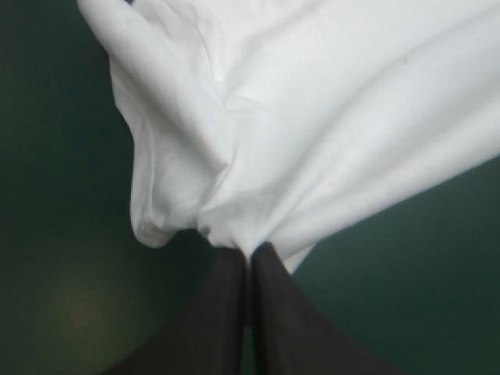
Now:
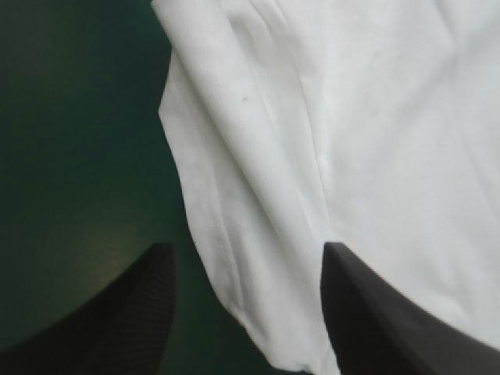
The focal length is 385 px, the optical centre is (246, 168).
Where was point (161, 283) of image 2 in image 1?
on the gripper
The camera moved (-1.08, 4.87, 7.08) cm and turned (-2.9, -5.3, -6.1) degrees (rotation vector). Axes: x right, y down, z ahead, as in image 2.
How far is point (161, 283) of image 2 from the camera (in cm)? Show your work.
Same point in image 1: it moves with the camera, so can't triangulate
Estimated depth: about 10.2 cm
